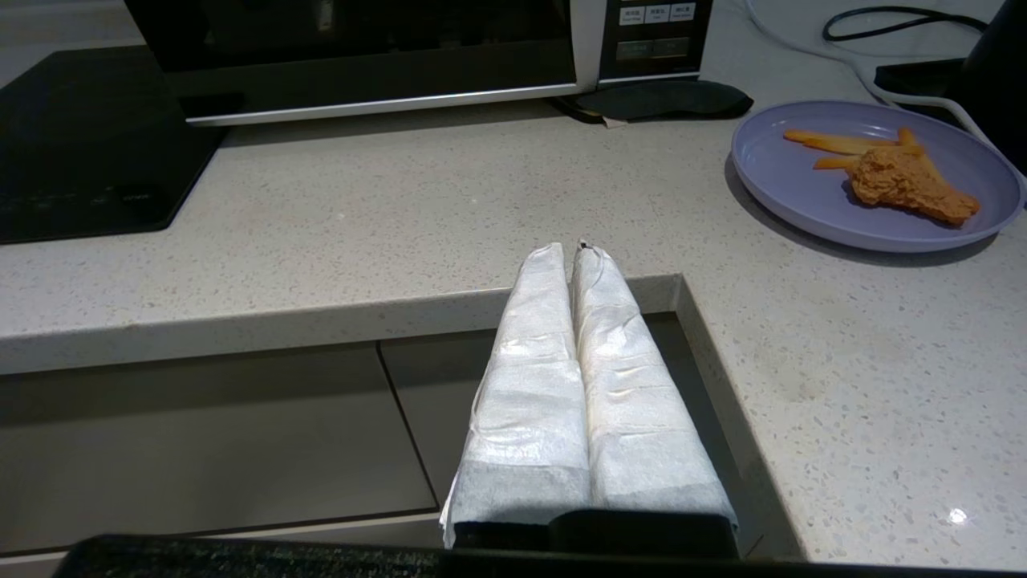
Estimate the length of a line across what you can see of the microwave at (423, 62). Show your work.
True size ≈ 46.8 cm
Edge pixels: (158, 62), (700, 62)
Size in pixels = 700 − 158 = 542 px
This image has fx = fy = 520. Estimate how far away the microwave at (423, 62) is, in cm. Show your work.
Depth = focal length × true size / size in pixels = 520 × 46.8 / 542 = 44.9 cm
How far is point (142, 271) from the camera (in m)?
0.38
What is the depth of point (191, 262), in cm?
38.1
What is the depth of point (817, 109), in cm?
43.6
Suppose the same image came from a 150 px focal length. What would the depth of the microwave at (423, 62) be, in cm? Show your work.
Depth = focal length × true size / size in pixels = 150 × 46.8 / 542 = 13.0 cm
